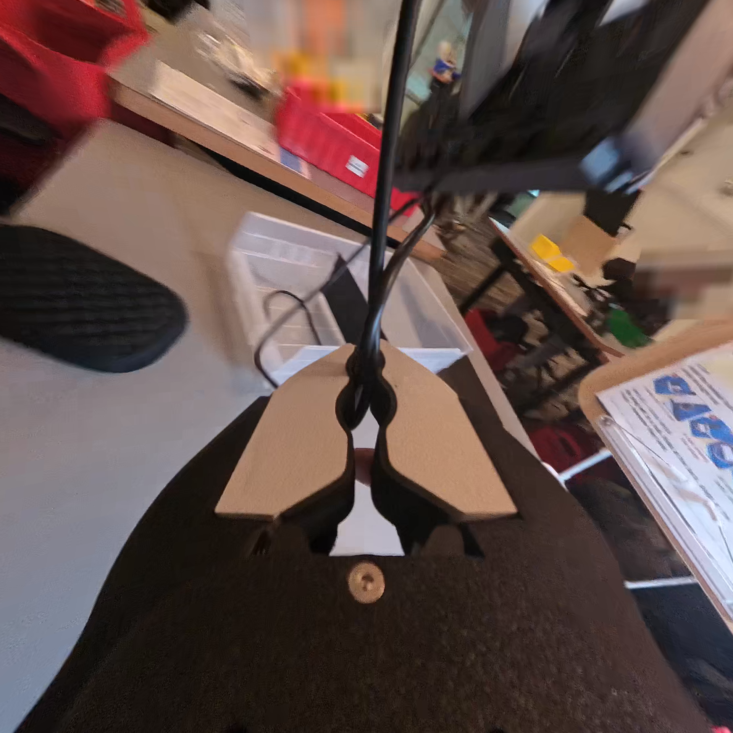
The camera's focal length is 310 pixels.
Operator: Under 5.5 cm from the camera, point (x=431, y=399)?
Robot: no
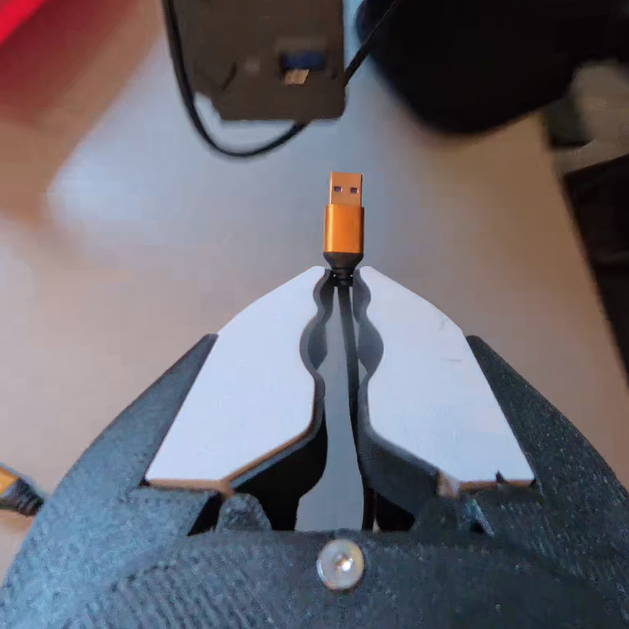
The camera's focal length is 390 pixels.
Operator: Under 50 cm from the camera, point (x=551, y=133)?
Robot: yes
